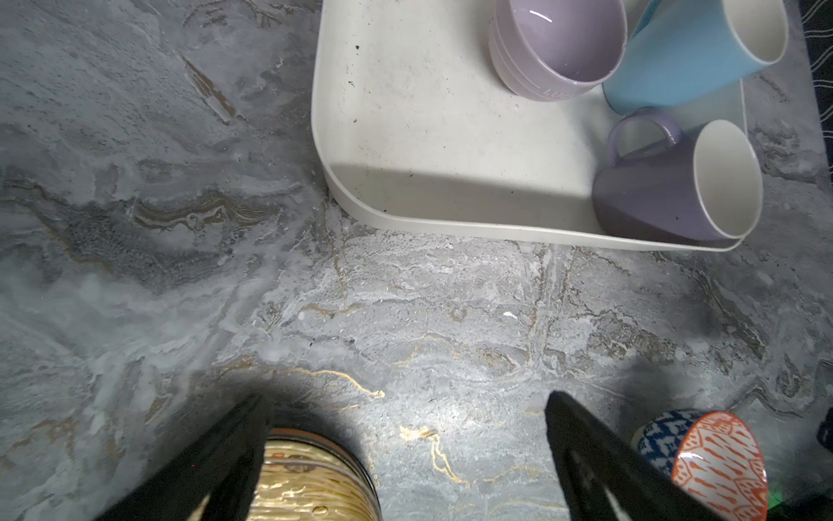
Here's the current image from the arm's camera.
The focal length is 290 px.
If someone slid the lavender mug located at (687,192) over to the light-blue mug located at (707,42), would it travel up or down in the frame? up
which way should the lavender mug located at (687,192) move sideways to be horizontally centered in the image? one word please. left
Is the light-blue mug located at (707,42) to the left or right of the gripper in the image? right
